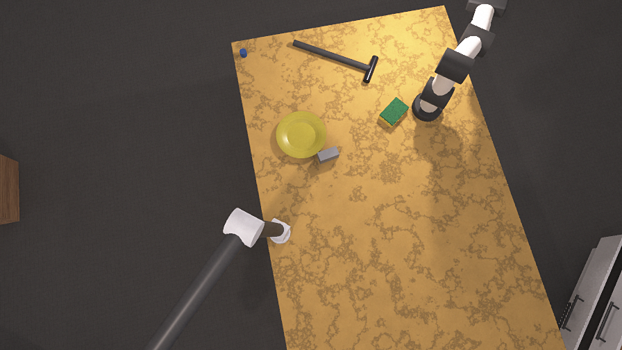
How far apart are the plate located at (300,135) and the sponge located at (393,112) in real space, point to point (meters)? 0.35
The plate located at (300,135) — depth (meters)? 1.45
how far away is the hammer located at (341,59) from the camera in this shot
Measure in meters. 1.51
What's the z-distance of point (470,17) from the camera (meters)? 2.33
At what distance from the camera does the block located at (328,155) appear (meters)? 1.39
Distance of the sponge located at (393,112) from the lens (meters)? 1.45
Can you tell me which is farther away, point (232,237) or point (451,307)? point (451,307)
